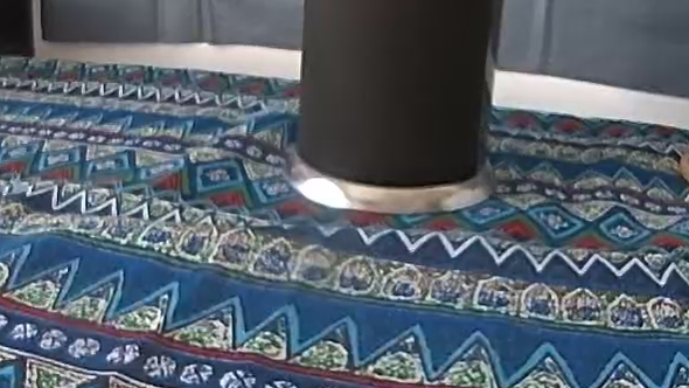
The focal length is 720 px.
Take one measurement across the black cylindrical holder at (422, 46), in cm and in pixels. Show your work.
Actual size ≈ 9.7 cm
Edges: (303, 38), (494, 52)
Size in the image = sqrt((494 - 303)^2 + (52 - 38)^2) = 192 px
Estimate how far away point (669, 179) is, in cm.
44.9
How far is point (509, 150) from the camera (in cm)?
47.3
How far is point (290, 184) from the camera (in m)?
0.383
